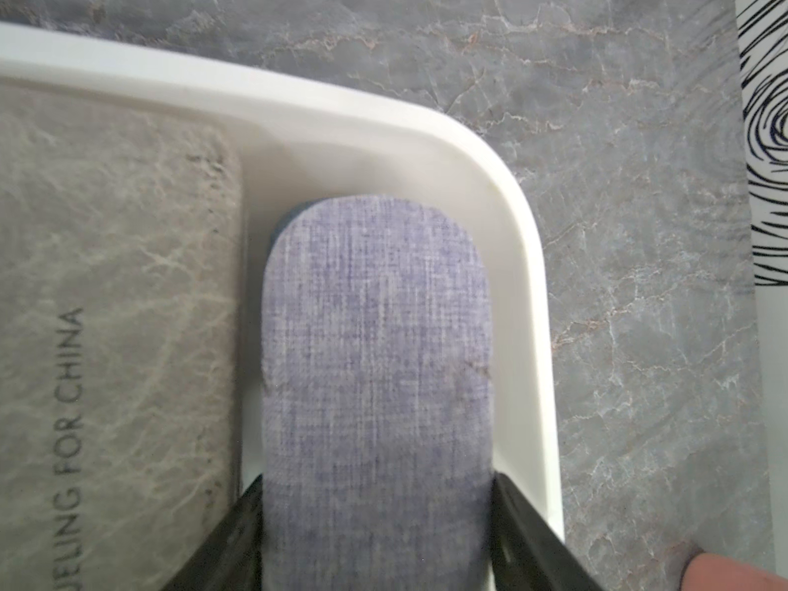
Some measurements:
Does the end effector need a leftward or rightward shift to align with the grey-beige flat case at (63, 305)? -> The answer is left.
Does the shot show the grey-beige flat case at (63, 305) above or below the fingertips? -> In the shot, the grey-beige flat case at (63, 305) is above the fingertips.
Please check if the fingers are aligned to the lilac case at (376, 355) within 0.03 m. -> Nope
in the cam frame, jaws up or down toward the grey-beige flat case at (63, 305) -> Up in the wrist-cam view.
